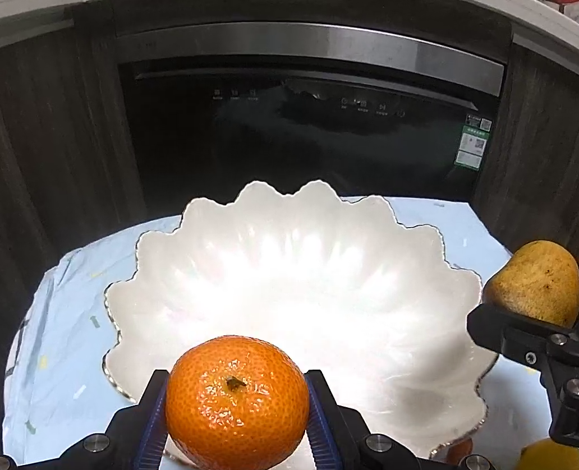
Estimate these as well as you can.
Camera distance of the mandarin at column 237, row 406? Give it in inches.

I'd estimate 3.2 inches.

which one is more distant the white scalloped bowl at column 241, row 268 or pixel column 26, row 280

My answer is pixel column 26, row 280.

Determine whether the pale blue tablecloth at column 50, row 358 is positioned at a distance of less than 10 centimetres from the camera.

No.

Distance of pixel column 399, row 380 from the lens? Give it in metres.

Depth: 0.241 metres.

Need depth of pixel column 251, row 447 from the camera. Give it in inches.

Approximately 3.0 inches.

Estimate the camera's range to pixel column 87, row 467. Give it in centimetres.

It's roughly 5.0 centimetres from the lens.

